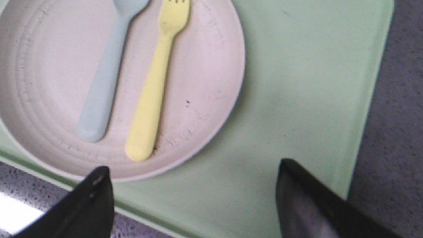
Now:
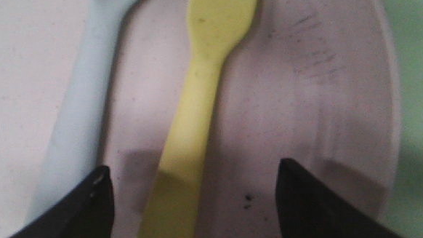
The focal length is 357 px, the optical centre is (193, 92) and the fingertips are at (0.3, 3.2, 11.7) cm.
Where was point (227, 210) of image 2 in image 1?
[177, 108]
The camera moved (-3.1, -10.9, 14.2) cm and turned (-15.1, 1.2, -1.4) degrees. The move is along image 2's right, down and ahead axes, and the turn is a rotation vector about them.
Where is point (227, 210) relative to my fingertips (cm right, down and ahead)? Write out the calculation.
In image 1: (177, 108)
Lens distortion: small
With the camera's turn undone = (177, 108) rotated by (15.1, -1.2, 1.4) degrees = (170, 12)
Parallax in y = 12 - 210 = -198 px
Pixels from centre = 12 - 92 = -80 px
Depth = (focal length * move down - pixels from centre * move ahead) / parallax = (357 * (-10.9) - (-80) * 14.2) / (-198) = (-3891.3 - (-1136)) / (-198) = -2755.3 / (-198) = 13.9 cm
Right of the camera = (x - centre x) * depth / focal length = (227 - 193) * 13.9 / 357 = 1.3 cm
Down from the camera = (y - centre y) * depth / focal length = (210 - 92) * 13.9 / 357 = 4.6 cm
From the fingertips = (right, down, depth) - fingertips = (1.3, 4.6, 13.9) - (0.3, 3.2, 11.7) = (1.0, 1.4, 2.2) cm
Would closing now pinch that exact spot? no
